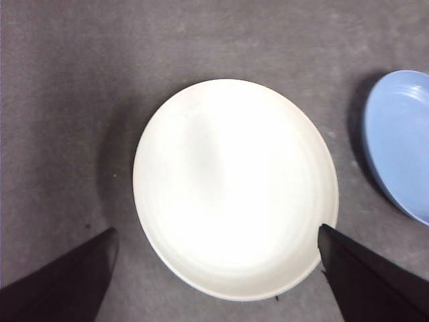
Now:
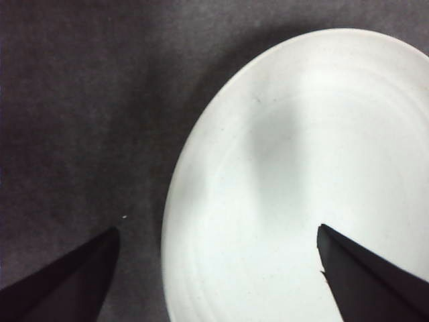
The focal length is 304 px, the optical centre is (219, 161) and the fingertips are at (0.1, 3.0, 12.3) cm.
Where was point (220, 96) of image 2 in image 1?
[161, 109]
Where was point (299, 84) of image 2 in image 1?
[208, 107]
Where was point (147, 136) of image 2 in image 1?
[127, 134]
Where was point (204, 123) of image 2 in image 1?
[154, 122]
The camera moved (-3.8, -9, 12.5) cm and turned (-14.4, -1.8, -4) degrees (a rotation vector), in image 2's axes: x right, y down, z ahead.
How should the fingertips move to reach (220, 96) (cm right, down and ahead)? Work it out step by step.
Match in image 1: (161, 109)
Lens distortion: small
Without the rotation = (161, 109) rotated by (14.4, 1.8, 4) degrees = (173, 22)
Disparity in y = 22 − 96 = -74 px
Pixels from centre = 22 − 161 = -139 px
Depth = (focal length × move down − pixels from centre × move ahead) ÷ disparity = (304 × (-9) − (-139) × 12.5) ÷ (-74) = (-2736 − (-1737.5)) ÷ (-74) = -998.5 ÷ (-74) = 13.5 cm
Right of the camera = (x − centre x) × depth ÷ focal length = (220 − 219) × 13.5 ÷ 304 = 0.0 cm
Down from the camera = (y − centre y) × depth ÷ focal length = (96 − 161) × 13.5 ÷ 304 = -2.9 cm
Offset = (right, down, depth) − fingertips = (0.0, -2.9, 13.5) − (0.1, 3.0, 12.3) = (-0.1, -5.9, 1.2) cm
If I closed now, would that point be between the fingertips? no
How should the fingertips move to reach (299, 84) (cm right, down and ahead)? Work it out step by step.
Match in image 1: (208, 107)
Lens distortion: small
Without the rotation = (208, 107) rotated by (14.4, 1.8, 4) degrees = (224, 22)
Disparity in x = 224 − 299 = -75 px
Pixels from centre = 224 − 219 = 5 px
Depth = (focal length × move right − pixels from centre × move ahead) ÷ disparity = (304 × (-3.8) − 5 × 12.5) ÷ (-75) = (-1155.2 − 62.5) ÷ (-75) = -1217.7 ÷ (-75) = 16.2 cm
Right of the camera = (x − centre x) × depth ÷ focal length = (299 − 219) × 16.2 ÷ 304 = 4.3 cm
Down from the camera = (y − centre y) × depth ÷ focal length = (84 − 161) × 16.2 ÷ 304 = -4.1 cm
Offset = (right, down, depth) − fingertips = (4.3, -4.1, 16.2) − (0.1, 3.0, 12.3) = (4.2, -7.1, 3.9) cm
If I closed now, would that point be between the fingertips? no
